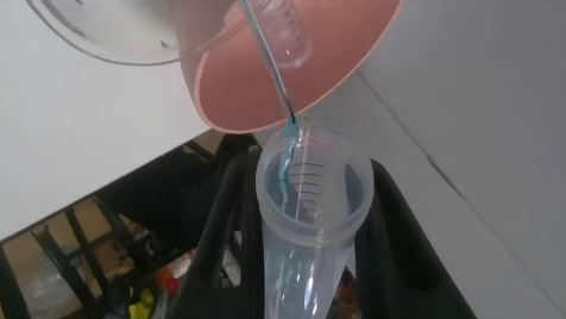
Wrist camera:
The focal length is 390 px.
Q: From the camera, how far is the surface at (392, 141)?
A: 45 centimeters
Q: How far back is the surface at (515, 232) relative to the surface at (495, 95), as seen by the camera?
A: 5 centimeters
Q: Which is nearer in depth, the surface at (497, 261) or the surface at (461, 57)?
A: the surface at (461, 57)
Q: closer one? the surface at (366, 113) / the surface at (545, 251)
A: the surface at (545, 251)
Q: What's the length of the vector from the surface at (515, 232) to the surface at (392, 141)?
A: 15 centimeters
